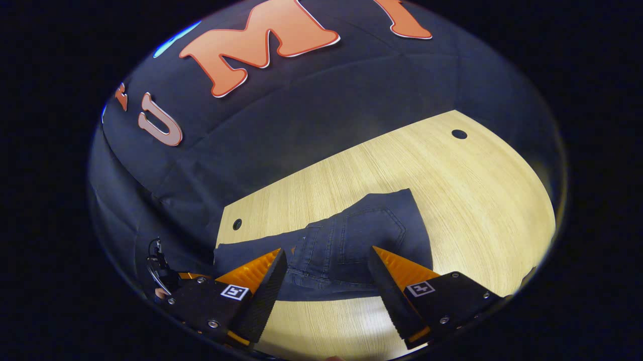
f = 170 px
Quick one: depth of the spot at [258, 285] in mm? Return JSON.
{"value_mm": 83}
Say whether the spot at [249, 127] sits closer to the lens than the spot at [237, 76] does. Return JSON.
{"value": false}
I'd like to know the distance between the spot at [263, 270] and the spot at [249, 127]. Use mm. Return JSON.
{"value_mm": 457}
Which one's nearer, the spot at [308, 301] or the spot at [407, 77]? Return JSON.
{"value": "spot at [308, 301]"}
